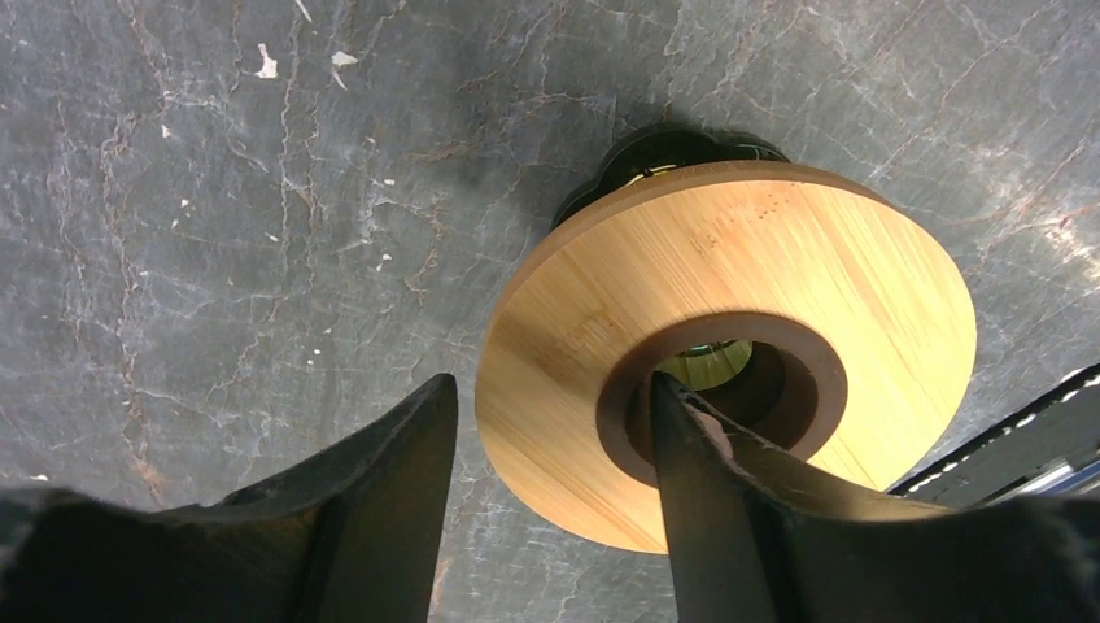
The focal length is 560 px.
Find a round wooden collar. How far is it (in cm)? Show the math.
Location: (758, 252)
Edge pixels: (476, 416), (961, 277)
Apparent span = √((961 - 476)² + (416 - 277)²) = 505 px
Physical span ≈ 11.1 cm
Distance from the camera = focal length × physical span / apparent span = 560 × 11.1 / 505 = 12.3 cm
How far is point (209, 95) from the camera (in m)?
0.185
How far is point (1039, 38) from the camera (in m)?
0.178
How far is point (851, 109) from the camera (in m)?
0.190
